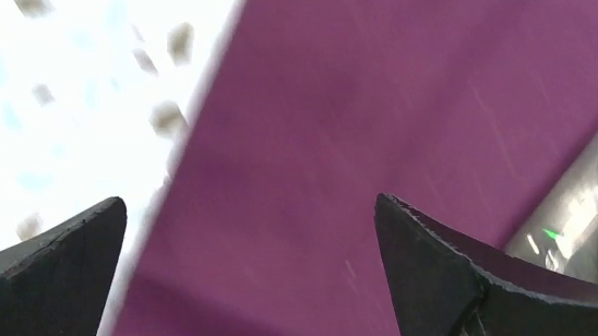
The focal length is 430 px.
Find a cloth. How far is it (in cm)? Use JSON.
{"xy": [421, 54], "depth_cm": 23.6}
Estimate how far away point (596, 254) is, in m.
0.264
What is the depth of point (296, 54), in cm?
23.2
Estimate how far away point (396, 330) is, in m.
0.264
